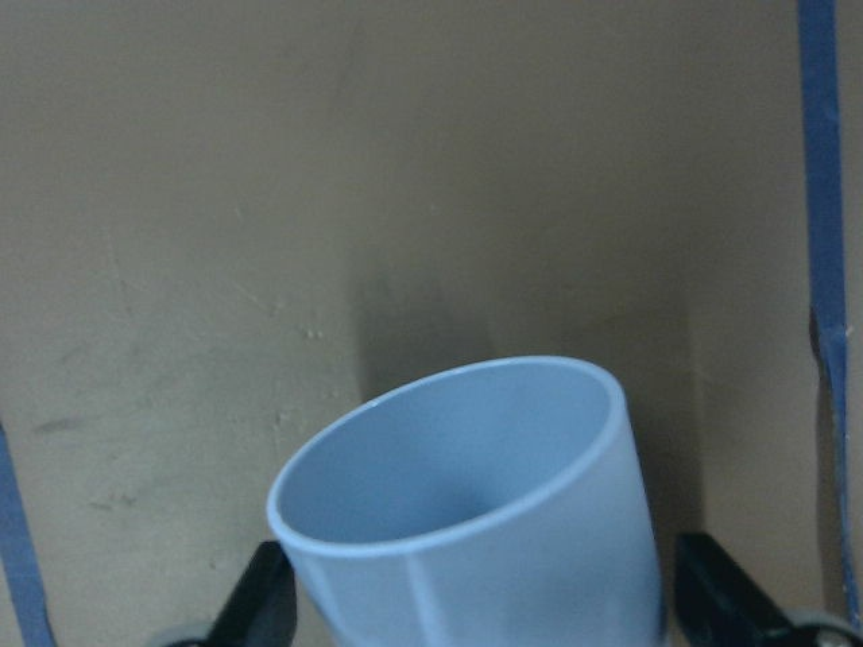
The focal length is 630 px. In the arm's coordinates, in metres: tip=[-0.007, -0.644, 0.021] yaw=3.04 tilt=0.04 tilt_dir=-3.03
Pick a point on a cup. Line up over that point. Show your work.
Cup: pixel (514, 539)
Where the gripper would land: (472, 515)
Offset right in the picture ≈ 0.002 m
Offset up in the picture ≈ 0.023 m, ignoring height (the point only appears below the landing spot because of the viewpoint)
Picture right, in the arm's axes = (cos(yaw), sin(yaw)) = (cos(3.04), sin(3.04)) = (-0.995, 0.101)
Picture up, in the arm's axes = (-sin(yaw), cos(yaw)) = (-0.101, -0.995)
Move = offset right * picture right + offset up * picture up = 0.002 * (-0.995, 0.101) + 0.023 * (-0.101, -0.995) = (-0.004, -0.023) m
Target = tip + move = (-0.007, -0.644) + (-0.004, -0.023) = (-0.011, -0.667) m
Length of the move = sqrt((-0.004)^2 + (-0.023)^2) = 0.023 m
Lined up already (within 0.02 m)? 0.023 >= 0.02, so no
